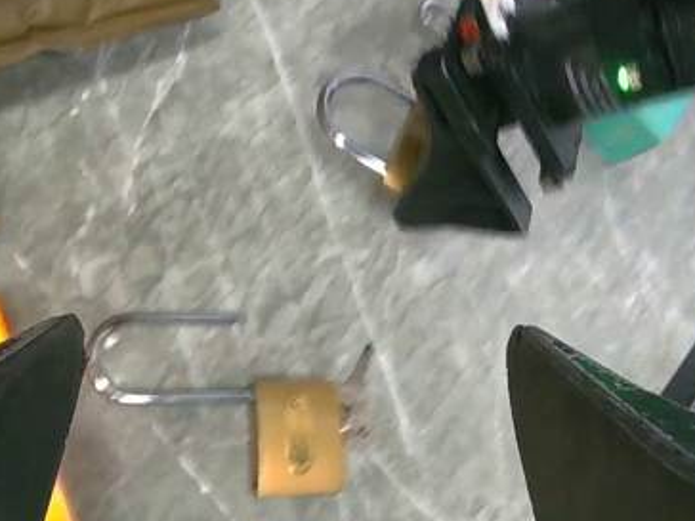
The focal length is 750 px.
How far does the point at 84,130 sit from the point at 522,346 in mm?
305

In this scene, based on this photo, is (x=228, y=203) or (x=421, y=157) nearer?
(x=421, y=157)

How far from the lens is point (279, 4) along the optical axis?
1.496 feet

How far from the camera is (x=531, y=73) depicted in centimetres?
32.4

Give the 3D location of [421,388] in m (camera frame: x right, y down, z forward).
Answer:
(0.042, 0.073, 0.430)

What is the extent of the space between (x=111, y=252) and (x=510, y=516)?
10.55 inches

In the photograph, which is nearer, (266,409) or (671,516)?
(671,516)

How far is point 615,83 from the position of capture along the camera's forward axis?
1.026 ft

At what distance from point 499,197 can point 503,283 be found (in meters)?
0.140

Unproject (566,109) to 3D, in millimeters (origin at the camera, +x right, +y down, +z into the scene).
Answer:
(95, -66, 329)

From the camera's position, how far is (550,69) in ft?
1.054

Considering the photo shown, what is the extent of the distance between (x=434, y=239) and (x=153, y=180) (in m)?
0.173

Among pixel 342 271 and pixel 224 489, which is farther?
pixel 342 271

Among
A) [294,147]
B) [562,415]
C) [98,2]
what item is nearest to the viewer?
[562,415]

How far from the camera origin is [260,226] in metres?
0.412

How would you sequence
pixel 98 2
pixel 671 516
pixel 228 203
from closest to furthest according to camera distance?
1. pixel 671 516
2. pixel 98 2
3. pixel 228 203

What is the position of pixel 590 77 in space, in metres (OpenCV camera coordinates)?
(0.102, -0.077, 0.316)

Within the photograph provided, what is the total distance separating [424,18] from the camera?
506mm

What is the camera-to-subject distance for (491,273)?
47.4cm

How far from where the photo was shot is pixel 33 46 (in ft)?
1.082

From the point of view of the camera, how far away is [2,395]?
111mm

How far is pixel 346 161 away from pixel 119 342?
172 millimetres

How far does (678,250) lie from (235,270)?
1.129ft
